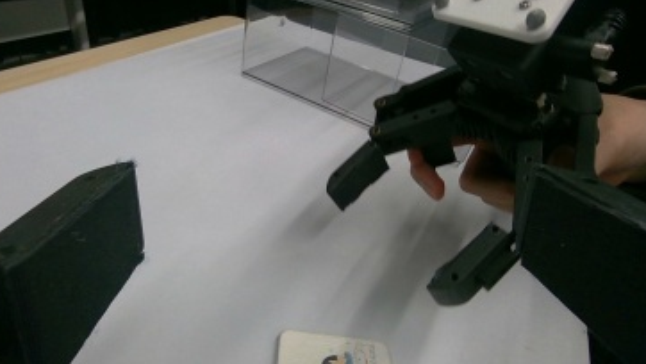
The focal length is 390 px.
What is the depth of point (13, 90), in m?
0.38
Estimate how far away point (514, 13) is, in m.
0.15
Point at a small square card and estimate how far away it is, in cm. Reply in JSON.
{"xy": [306, 348], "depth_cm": 20.6}
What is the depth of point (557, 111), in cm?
18.1
